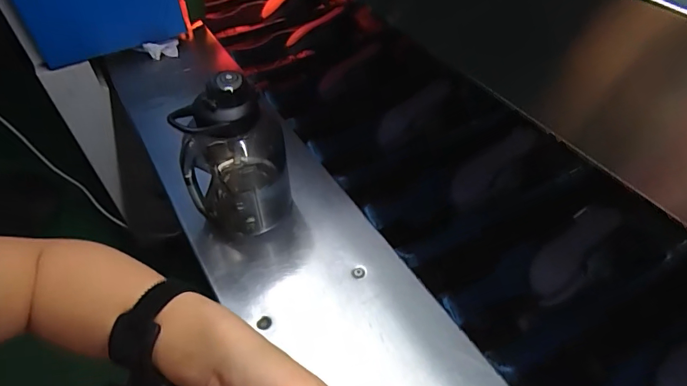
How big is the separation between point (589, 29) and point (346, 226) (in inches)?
16.85

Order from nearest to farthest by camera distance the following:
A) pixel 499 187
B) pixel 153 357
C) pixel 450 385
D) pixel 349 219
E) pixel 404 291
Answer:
pixel 153 357 → pixel 450 385 → pixel 404 291 → pixel 349 219 → pixel 499 187

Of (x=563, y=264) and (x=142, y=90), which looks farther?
(x=142, y=90)

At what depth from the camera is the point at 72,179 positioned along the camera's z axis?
133.4 cm

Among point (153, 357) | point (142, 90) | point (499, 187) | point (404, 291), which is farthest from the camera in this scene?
point (142, 90)

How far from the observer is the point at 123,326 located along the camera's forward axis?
0.276m

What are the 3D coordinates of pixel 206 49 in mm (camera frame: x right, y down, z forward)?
(-325, -342, 1041)

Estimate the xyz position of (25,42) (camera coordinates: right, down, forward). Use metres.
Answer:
(-0.656, -0.310, 0.905)

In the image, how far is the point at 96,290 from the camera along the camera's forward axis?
1.034ft

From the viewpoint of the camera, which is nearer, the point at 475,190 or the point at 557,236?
the point at 557,236

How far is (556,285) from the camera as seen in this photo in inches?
23.72

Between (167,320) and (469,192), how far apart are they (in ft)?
1.885

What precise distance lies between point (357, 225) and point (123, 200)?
3.197 ft

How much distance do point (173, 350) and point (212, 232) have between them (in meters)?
0.385

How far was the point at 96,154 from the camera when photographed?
1.172 m

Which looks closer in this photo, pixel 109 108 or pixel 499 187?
pixel 499 187

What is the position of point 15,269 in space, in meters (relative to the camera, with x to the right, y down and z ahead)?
(-0.222, 0.052, 0.297)

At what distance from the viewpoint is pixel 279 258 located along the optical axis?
1.978ft

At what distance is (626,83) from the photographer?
462mm

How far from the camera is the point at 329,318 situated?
54.4cm

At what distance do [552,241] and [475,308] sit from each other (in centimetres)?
16.3

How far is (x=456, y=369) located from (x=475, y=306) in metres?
0.135

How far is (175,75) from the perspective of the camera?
94.0cm
